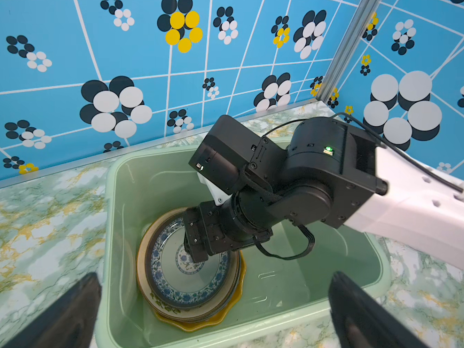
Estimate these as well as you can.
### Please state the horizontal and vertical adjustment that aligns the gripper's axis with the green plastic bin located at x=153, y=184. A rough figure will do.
left by 10 centimetres / down by 15 centimetres

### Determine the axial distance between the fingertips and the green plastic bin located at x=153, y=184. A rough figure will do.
28 centimetres

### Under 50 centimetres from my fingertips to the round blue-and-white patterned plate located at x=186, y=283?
yes

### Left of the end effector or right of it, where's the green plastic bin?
left

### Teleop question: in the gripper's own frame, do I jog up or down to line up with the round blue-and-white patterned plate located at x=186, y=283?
down

